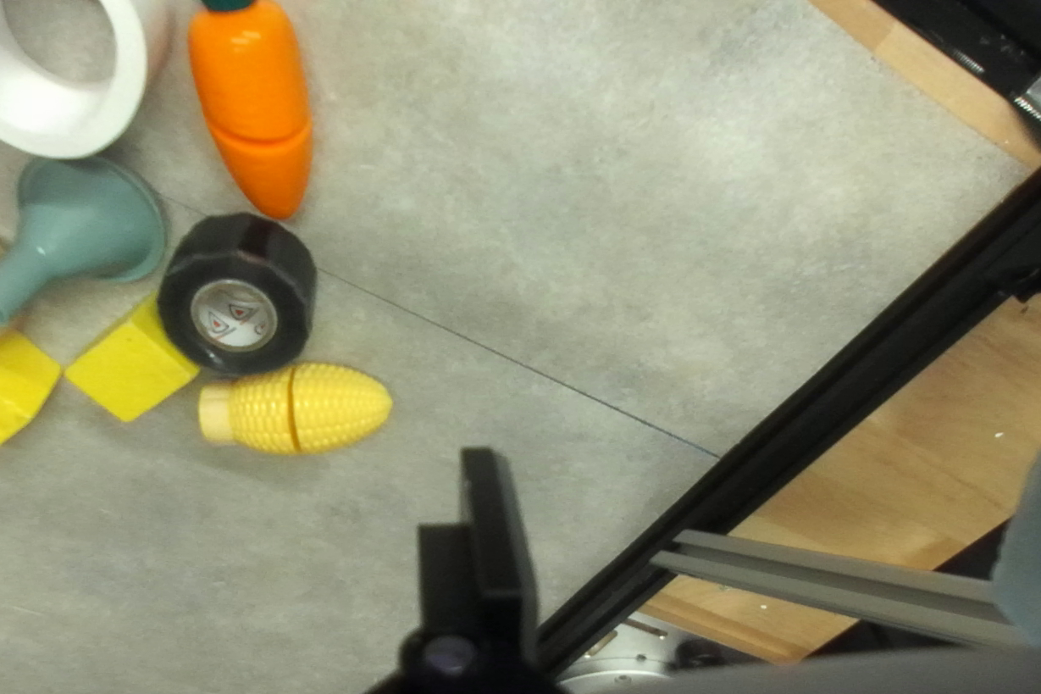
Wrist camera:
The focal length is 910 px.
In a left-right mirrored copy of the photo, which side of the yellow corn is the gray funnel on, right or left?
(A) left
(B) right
B
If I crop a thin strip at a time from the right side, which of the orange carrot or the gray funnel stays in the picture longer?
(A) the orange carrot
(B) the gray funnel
B
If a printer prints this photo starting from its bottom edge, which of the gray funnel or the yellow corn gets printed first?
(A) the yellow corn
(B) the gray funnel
A
